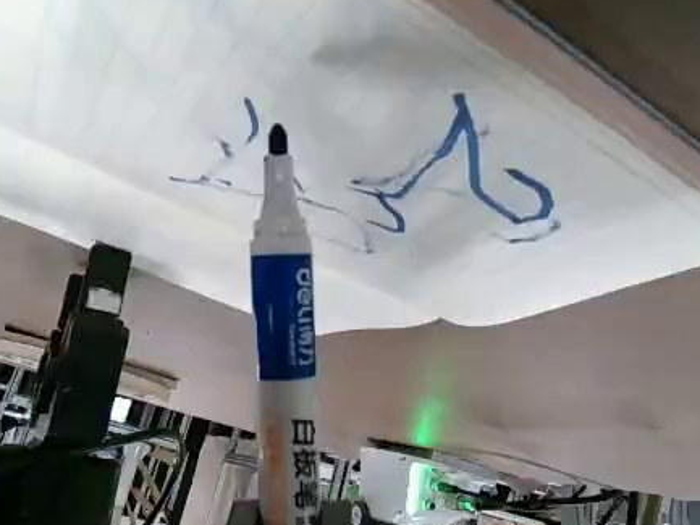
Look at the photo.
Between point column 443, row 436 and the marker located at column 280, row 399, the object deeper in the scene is point column 443, row 436.
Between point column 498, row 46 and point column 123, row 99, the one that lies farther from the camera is point column 123, row 99.
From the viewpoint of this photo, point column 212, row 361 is 24.5 in away.
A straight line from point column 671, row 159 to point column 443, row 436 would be 24.5 in long.
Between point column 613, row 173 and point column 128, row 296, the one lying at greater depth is point column 128, row 296.
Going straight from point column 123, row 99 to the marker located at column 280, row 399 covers 3.9 in.
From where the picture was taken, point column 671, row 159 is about 6.0 in away.
